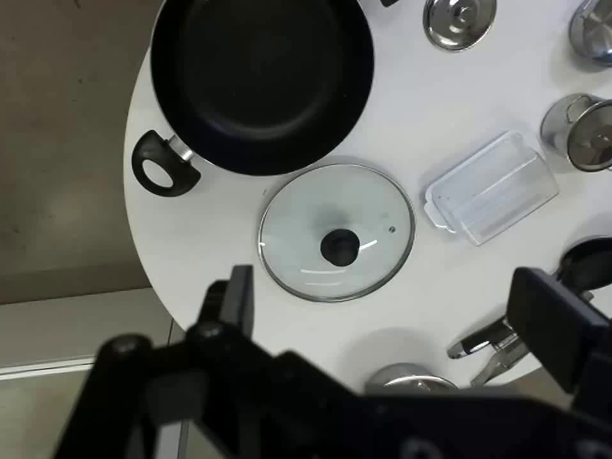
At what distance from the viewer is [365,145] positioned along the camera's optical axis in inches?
26.51

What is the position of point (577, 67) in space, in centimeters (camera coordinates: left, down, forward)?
(-37.0, -22.2, 65.2)

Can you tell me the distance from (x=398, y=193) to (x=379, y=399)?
0.631 m

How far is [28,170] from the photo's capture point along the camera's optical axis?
1.347 m

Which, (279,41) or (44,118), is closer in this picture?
(279,41)

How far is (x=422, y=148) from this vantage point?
684 millimetres

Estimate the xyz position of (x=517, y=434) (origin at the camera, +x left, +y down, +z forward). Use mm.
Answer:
(-39, 38, 88)

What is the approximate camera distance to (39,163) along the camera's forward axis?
52.80 inches

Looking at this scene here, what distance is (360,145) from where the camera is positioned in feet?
2.203

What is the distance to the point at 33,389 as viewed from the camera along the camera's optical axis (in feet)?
4.100

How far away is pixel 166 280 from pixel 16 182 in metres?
0.911

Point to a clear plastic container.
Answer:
(492, 187)

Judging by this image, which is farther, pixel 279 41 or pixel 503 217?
pixel 503 217

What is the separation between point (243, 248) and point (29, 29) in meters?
0.937

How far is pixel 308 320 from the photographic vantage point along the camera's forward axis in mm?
809

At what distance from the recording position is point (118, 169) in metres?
1.373

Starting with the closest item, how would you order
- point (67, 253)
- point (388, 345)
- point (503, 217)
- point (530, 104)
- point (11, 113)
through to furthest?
point (530, 104) < point (503, 217) < point (388, 345) < point (11, 113) < point (67, 253)

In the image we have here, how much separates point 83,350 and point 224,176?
963mm
